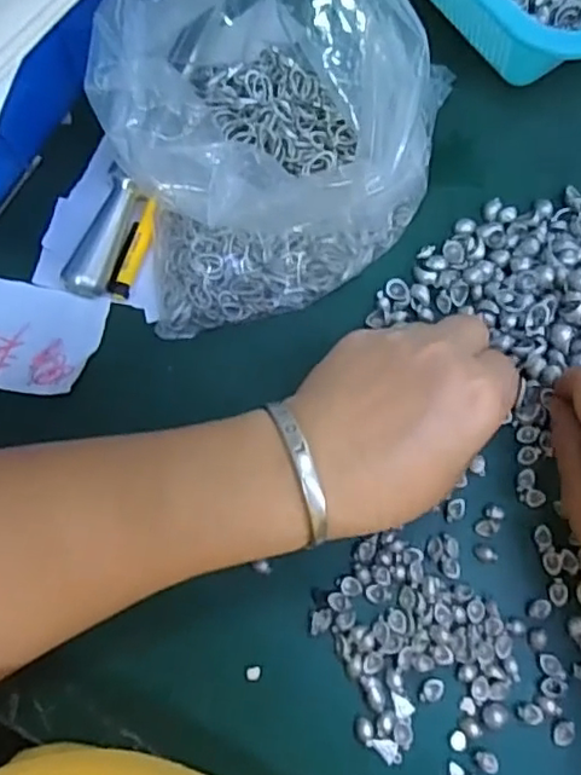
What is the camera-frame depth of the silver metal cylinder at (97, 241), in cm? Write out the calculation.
Edges: (134, 184), (76, 294)
True span parallel to the image plane ≈ 6.2 cm
Apparent span = sqrt((134 - 76)^2 + (294 - 184)^2) = 124 px
Focal length ≈ 690 px
Distance from the camera = focal length * true span / apparent span = 690 * 6.2 / 124 = 34.5 cm
